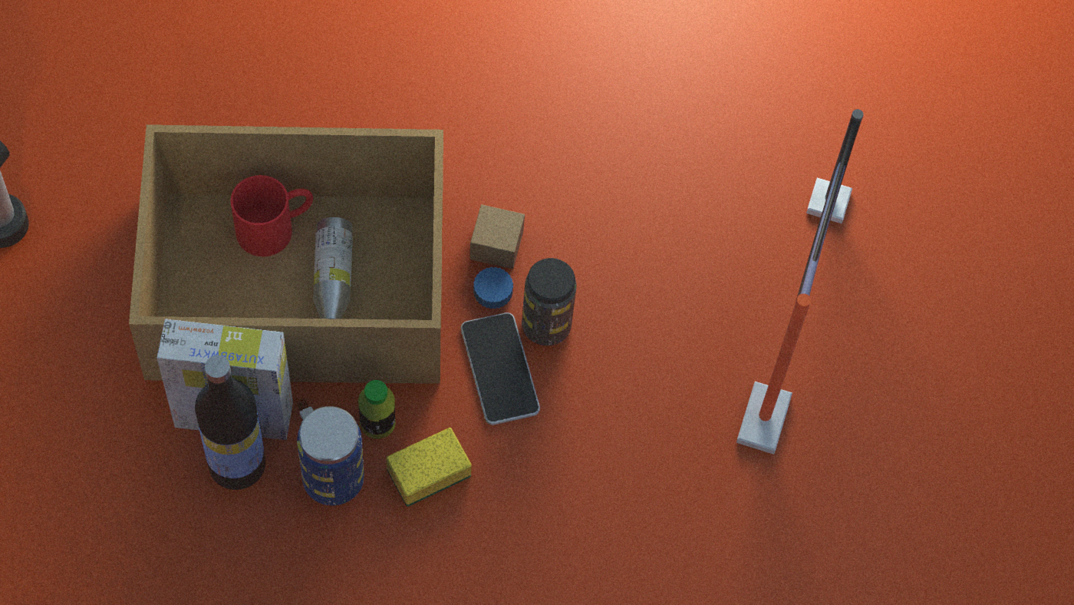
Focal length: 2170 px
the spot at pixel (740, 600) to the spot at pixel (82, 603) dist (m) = 0.85
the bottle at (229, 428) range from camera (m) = 2.70
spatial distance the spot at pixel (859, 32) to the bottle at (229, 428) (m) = 1.17
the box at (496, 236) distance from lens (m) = 3.00
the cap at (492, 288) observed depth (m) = 3.00
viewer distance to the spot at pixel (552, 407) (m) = 2.94
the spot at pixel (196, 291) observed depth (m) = 3.00
